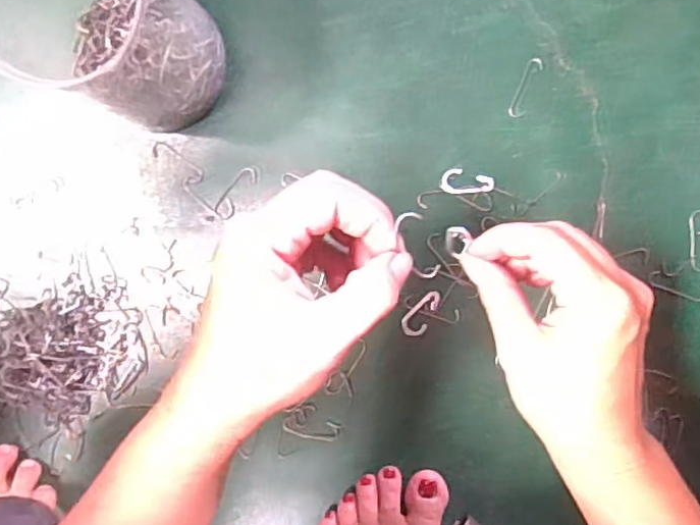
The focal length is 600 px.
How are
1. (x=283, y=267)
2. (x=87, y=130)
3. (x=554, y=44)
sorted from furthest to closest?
(x=87, y=130) > (x=554, y=44) > (x=283, y=267)

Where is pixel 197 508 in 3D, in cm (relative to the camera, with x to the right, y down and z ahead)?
(-6.3, 10.3, 25.3)

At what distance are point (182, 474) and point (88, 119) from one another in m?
0.32

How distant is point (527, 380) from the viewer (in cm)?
26.1

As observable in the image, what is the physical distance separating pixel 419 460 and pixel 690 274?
0.24 m

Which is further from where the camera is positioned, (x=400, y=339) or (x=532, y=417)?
(x=400, y=339)

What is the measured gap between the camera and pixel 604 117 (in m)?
0.42

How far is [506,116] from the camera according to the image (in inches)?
16.90

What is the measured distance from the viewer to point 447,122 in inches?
17.23

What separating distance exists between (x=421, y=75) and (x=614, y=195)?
0.533 ft

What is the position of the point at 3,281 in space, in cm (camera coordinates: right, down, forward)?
(-26.0, 1.7, 49.2)

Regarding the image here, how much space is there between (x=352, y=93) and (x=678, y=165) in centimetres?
23.8

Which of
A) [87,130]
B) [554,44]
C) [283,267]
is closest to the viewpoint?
[283,267]

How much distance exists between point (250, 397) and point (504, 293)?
0.12m

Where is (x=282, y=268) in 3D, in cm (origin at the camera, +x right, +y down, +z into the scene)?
(-2.6, 0.3, 24.4)

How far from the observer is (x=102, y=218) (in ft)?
1.56

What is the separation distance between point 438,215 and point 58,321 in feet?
0.96

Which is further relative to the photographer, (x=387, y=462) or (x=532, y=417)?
(x=387, y=462)

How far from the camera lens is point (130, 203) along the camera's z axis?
474 mm

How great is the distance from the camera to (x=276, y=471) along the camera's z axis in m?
0.46

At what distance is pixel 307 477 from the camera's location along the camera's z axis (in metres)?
0.46

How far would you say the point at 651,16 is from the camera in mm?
414
